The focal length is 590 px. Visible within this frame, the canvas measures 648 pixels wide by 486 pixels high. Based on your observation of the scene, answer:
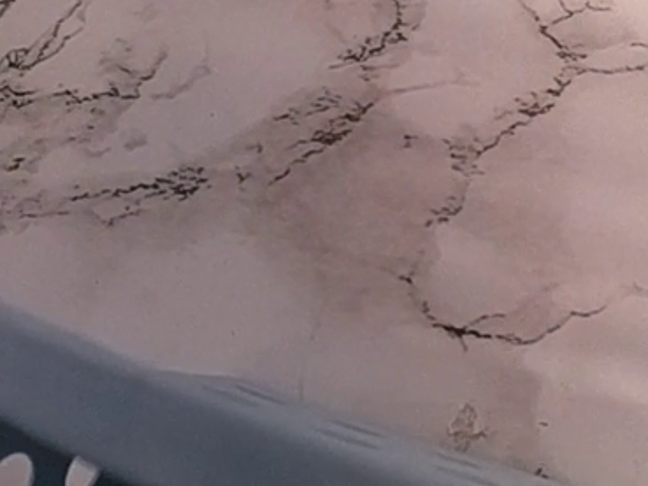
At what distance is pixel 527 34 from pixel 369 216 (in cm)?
5.2

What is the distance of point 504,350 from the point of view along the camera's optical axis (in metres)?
0.103

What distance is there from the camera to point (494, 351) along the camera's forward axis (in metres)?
0.103

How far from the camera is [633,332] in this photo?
100mm

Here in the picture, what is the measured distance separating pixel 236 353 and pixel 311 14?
0.072 metres

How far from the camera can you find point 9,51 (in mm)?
133

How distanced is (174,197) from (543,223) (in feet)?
0.238

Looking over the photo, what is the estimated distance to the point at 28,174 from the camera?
12.5 centimetres

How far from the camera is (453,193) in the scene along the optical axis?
110 millimetres

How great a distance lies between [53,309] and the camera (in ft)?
0.386

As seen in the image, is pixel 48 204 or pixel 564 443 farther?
pixel 48 204

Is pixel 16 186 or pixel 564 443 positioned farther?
pixel 16 186

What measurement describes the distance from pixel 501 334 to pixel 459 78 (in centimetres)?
5.1

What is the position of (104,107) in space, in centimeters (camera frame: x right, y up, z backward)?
(-4.9, 3.1, -12.5)

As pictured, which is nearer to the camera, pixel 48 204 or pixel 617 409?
pixel 617 409

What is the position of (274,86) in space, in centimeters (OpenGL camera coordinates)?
(-1.0, 3.2, -11.9)

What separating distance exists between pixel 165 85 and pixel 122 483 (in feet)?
0.272

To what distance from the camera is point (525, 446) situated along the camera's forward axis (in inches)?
3.89

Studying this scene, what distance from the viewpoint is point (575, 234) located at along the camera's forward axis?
0.344 ft

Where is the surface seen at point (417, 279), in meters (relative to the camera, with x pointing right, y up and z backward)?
(0.017, -0.007, -0.108)
